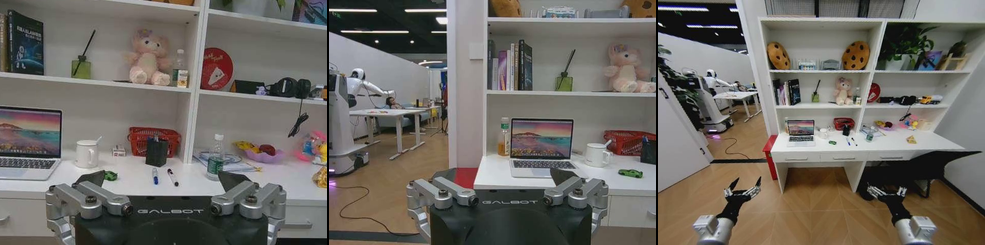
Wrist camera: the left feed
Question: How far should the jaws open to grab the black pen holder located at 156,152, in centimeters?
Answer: 9.0 cm

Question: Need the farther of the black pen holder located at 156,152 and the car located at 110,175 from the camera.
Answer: the black pen holder

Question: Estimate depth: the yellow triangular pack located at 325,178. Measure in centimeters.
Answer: 93.8 cm

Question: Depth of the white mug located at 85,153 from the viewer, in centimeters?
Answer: 89.0 cm

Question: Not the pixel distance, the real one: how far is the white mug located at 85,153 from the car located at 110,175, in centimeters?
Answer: 14.9 cm

